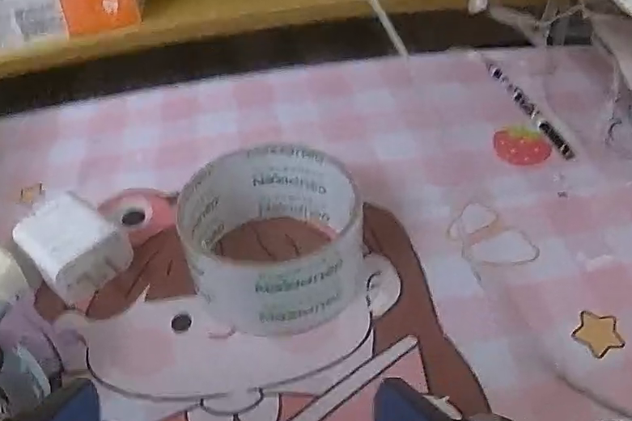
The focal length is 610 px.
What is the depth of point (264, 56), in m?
0.472
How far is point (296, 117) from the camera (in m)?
0.381
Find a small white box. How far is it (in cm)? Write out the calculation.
Pixel: (70, 242)
Edges: (39, 271), (104, 217)
Apparent size = √((104 - 39)² + (271 - 217)²) = 85 px
Actual size ≈ 4.2 cm
Depth = focal length · actual size / apparent size = 610 · 4.2 / 85 = 30.1 cm
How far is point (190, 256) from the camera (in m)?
0.256
